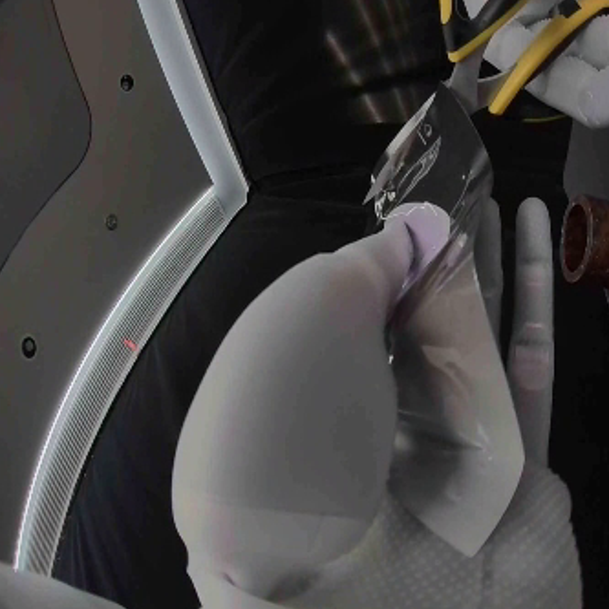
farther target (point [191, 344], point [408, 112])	point [191, 344]
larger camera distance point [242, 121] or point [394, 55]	point [242, 121]
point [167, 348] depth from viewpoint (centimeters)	100.9
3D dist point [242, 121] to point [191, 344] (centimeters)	84.8
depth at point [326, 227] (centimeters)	98.8
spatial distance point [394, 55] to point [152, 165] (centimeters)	106.7
